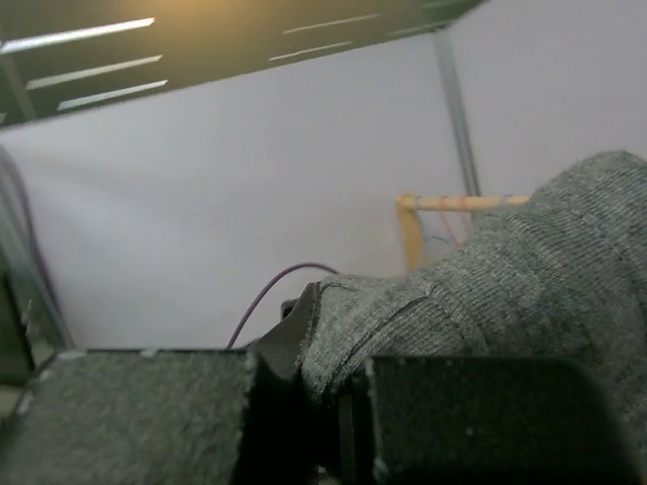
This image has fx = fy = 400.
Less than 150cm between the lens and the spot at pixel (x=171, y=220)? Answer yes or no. Yes.
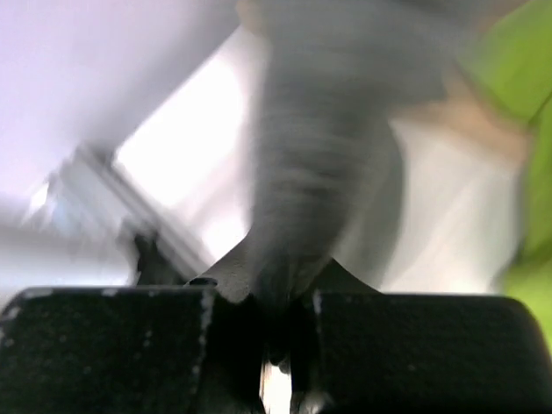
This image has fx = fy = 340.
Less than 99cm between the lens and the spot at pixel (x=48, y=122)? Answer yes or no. Yes.
